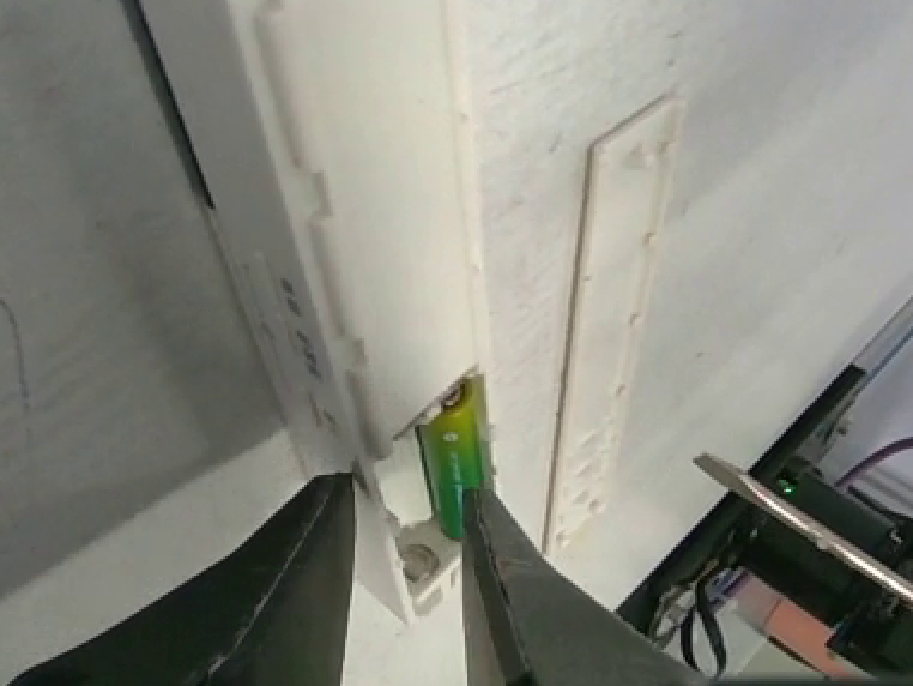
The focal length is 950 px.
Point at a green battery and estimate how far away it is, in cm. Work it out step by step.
Pixel: (454, 442)
Edge pixels: (422, 462), (487, 457)
Span in pixels = sqrt((487 - 422)^2 + (462 - 457)^2) = 65 px
Actual span: about 1.1 cm
Distance = focal length * actual span / span in pixels = 950 * 1.1 / 65 = 16.1 cm
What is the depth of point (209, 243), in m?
0.124
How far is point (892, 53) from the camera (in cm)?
28.7
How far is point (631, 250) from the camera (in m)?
0.219
